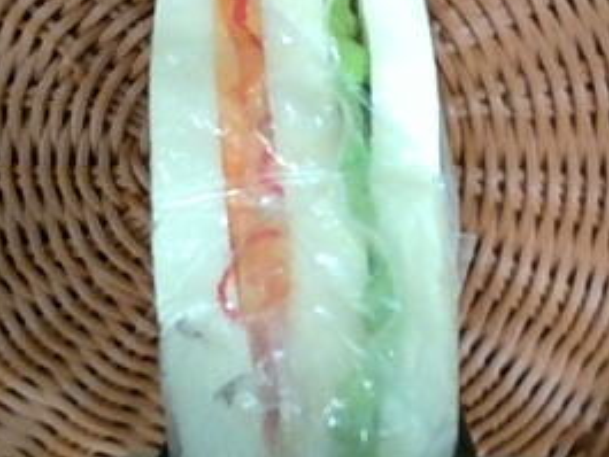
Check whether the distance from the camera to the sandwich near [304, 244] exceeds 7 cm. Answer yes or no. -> yes
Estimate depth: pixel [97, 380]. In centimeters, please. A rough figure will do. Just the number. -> 23
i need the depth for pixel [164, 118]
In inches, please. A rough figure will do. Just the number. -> 6
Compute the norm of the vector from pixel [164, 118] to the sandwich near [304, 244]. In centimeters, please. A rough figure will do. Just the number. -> 3
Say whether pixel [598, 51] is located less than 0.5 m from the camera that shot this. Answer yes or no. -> yes
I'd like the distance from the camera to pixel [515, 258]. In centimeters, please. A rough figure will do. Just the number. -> 21
